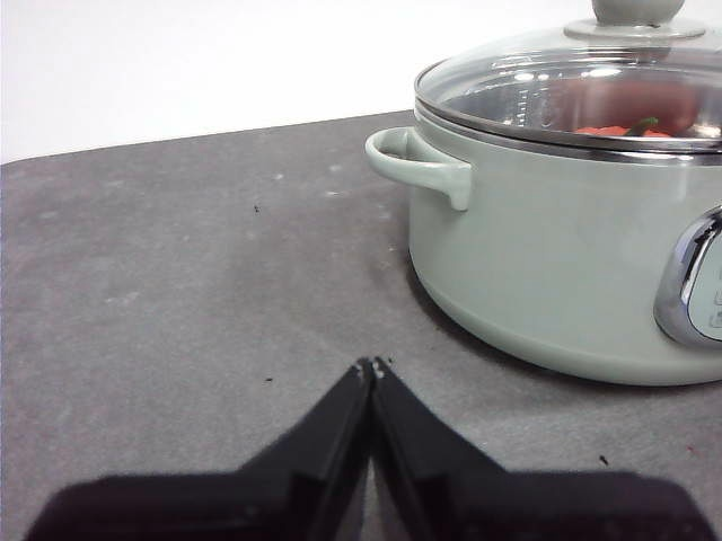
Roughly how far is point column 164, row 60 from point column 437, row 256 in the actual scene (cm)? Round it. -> approx. 58 centimeters
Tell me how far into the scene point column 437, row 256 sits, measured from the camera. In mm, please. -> approx. 296 millimeters
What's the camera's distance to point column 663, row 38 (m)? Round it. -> approx. 0.26 meters
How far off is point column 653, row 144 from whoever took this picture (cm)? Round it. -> approx. 20 centimeters
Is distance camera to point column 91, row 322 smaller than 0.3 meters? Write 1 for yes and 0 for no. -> 0
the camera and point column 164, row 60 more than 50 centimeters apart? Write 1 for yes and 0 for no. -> 1
